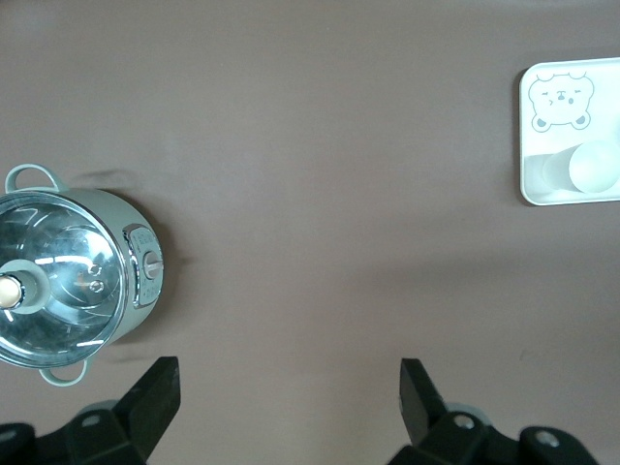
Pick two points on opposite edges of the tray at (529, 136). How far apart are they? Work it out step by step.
Actual size ≈ 22.4 cm
Edges: (569, 61), (569, 203)
Size in the image = 203 − 61 = 142 px
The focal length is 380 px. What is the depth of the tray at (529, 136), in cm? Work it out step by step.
Depth = focal length × actual size / size in the image = 380 × 22.4 / 142 = 59.9 cm
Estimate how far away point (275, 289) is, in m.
0.633
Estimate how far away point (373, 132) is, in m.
0.603
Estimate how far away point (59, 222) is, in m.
0.534
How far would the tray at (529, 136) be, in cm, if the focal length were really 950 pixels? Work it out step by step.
Depth = focal length × actual size / size in the image = 950 × 22.4 / 142 = 149.9 cm
